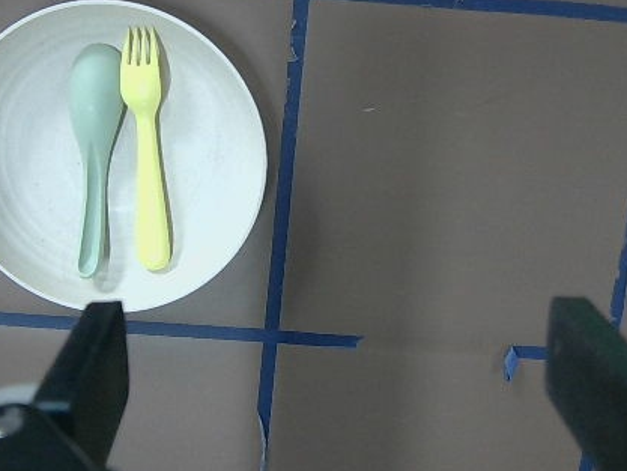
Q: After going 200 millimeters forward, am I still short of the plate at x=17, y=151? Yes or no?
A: Yes
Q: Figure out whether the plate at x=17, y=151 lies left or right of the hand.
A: Left, judging by the image.
